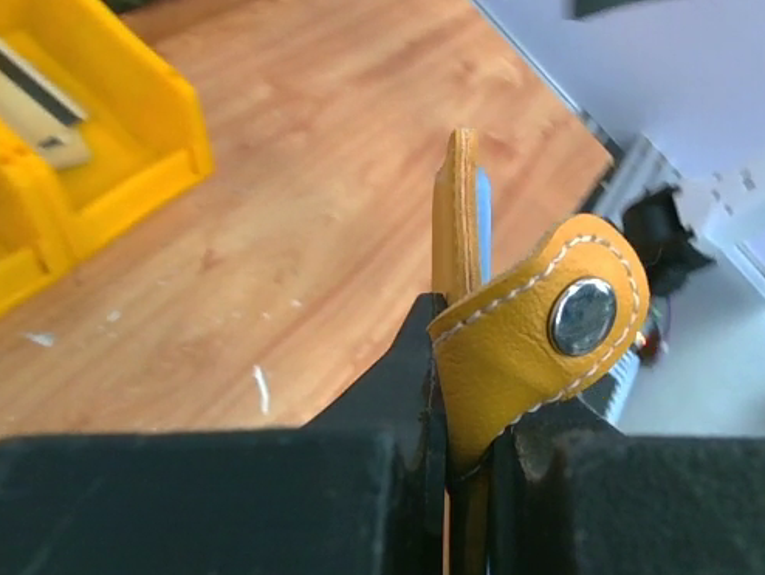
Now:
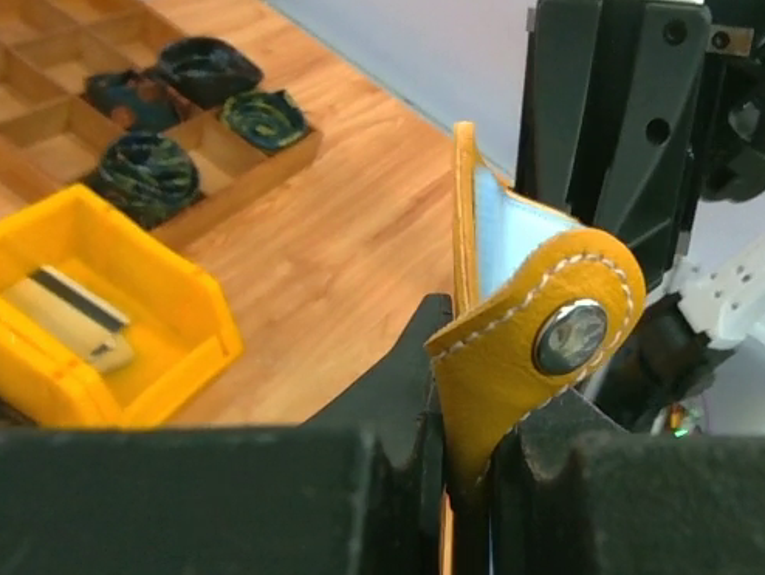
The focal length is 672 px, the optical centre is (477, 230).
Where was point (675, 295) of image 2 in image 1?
[674, 189]
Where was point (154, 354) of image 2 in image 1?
[113, 158]
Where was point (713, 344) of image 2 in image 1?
[695, 243]
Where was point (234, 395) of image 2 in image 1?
[199, 218]
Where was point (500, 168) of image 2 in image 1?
[499, 29]
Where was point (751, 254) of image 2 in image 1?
[762, 160]
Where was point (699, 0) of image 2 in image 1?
out of view
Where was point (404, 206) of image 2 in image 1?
[399, 49]
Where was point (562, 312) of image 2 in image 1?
moved
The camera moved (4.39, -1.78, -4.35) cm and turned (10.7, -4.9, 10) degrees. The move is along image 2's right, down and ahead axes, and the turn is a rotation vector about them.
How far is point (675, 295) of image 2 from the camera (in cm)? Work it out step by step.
Same point in image 1: (674, 189)
Lens distortion: small
Without the rotation = (674, 189) rotated by (-10.7, 4.9, -10) degrees = (739, 275)
Parallax in x = 739 - 675 = 64 px
Pixels from centre = 739 - 477 = 262 px
Depth = (focal length × move right - pixels from centre × move ahead) / parallax = (672 × 4.39 - 262 × (-4.35)) / 64 = (2950.08 - (-1139.7)) / 64 = 4089.78 / 64 = 63.9 cm
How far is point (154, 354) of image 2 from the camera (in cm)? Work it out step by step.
Same point in image 1: (113, 158)
Lens distortion: small
Without the rotation = (113, 158) rotated by (-10.7, 4.9, -10) degrees = (186, 341)
Parallax in x = 186 - 154 = 32 px
Pixels from centre = 186 - 477 = -291 px
Depth = (focal length × move right - pixels from centre × move ahead) / parallax = (672 × 4.39 - (-291) × (-4.35)) / 32 = (2950.08 - 1265.85) / 32 = 1684.23 / 32 = 52.6 cm
